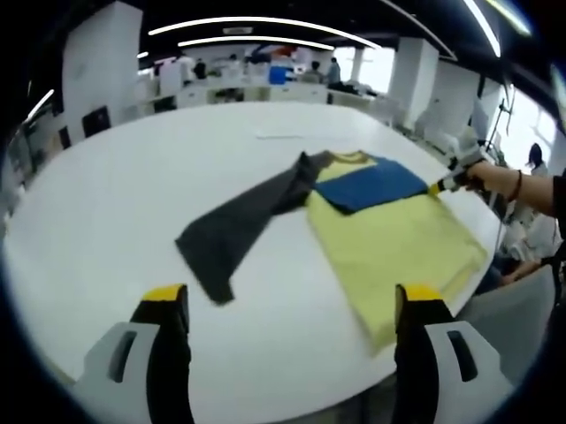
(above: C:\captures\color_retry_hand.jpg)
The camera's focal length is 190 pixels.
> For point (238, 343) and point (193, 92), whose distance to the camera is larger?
In this photo, of point (238, 343) and point (193, 92), the more distant one is point (193, 92).
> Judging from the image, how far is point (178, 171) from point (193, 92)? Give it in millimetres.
Straight-line distance, point (178, 171) to point (193, 92): 2041 millimeters.
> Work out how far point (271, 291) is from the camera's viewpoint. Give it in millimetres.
Seen from the camera, point (271, 291) lies at a depth of 190 millimeters.
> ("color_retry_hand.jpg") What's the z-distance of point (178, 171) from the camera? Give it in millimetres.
The distance between the camera and point (178, 171) comes out to 348 millimeters.
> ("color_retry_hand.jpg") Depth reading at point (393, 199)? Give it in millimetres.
Point (393, 199) has a depth from the camera of 335 millimeters.
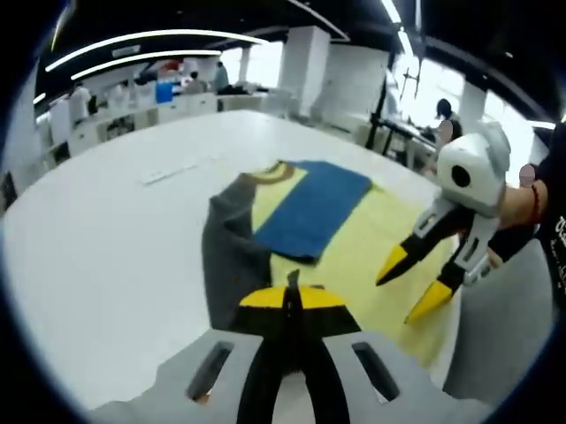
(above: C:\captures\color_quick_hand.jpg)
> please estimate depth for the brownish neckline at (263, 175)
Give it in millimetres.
From the viewpoint of this photo, the brownish neckline at (263, 175) is 373 millimeters away.
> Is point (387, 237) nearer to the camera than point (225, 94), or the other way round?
Comparing point (225, 94) with point (387, 237), the nearer to the camera is point (387, 237).
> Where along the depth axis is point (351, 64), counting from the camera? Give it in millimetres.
From the viewpoint of this photo, point (351, 64) is 3278 millimeters away.
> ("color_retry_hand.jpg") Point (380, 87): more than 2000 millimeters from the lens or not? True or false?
true
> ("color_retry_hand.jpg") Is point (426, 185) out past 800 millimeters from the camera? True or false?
false
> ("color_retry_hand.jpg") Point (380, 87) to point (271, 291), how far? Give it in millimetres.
The distance of point (380, 87) from point (271, 291) is about 5890 millimeters.
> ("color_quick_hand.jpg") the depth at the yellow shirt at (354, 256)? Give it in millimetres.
The yellow shirt at (354, 256) appears at a camera distance of 235 millimeters.
